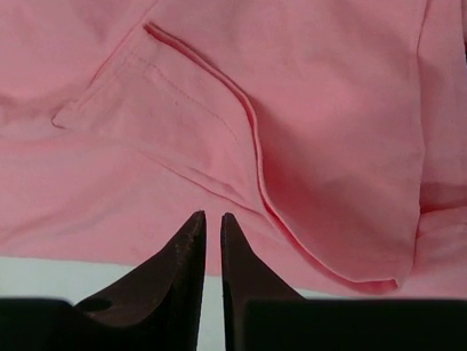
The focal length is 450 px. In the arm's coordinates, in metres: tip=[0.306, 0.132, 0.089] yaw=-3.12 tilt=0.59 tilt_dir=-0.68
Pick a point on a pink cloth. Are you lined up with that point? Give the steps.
Pink cloth: at (249, 56)
Spot straight below the gripper: (286, 142)
Error right in the picture ~ -0.021 m
Error up in the picture ~ 0.035 m
Picture right, in the arm's axes = (cos(yaw), sin(yaw)) = (cos(-3.12), sin(-3.12)) = (-1.000, -0.022)
Picture up, in the arm's axes = (-sin(yaw), cos(yaw)) = (0.022, -1.000)
Move = error right * picture right + error up * picture up = -0.021 * (-1.000, -0.022) + 0.035 * (0.022, -1.000) = (0.022, -0.035) m
Target = tip + move = (0.306, 0.132) + (0.022, -0.035) = (0.328, 0.097) m
Distance to move = sqrt(0.022**2 + (-0.035)**2) = 0.041 m
Lined up (within 0.02 m)? 0.041 >= 0.02, so no
